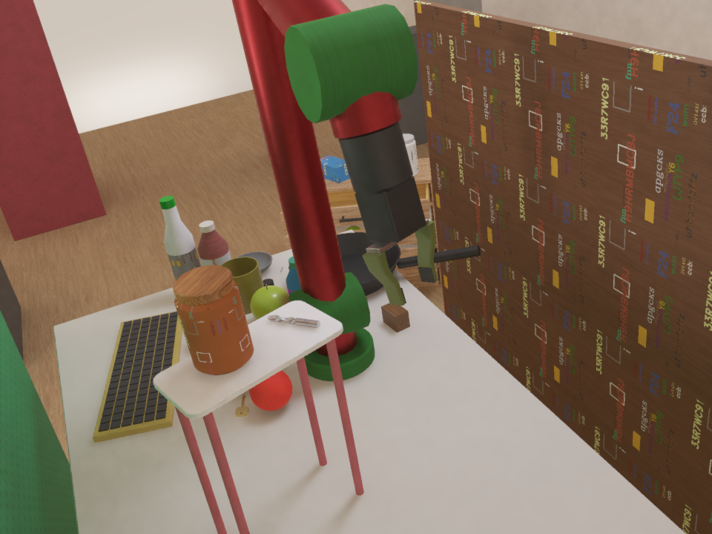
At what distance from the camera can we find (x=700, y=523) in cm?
125.6

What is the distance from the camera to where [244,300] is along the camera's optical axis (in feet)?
4.87

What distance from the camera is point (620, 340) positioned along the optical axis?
1303mm

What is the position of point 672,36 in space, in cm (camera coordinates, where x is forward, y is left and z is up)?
(371.7, -160.1, 116.5)

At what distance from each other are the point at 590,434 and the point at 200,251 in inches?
34.83

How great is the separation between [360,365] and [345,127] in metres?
0.58

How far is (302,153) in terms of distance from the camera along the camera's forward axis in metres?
1.12

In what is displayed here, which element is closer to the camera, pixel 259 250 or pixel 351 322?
pixel 351 322

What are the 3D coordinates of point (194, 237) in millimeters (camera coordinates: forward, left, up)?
(3570, 784, 142)

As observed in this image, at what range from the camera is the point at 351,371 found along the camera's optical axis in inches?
49.58

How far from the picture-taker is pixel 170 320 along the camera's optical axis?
1.49 metres

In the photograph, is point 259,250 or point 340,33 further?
point 259,250

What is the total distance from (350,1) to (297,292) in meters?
4.74

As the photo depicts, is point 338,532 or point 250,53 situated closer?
point 338,532

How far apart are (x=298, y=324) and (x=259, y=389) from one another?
309 millimetres

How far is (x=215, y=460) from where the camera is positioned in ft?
3.73

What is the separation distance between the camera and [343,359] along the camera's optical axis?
1261mm
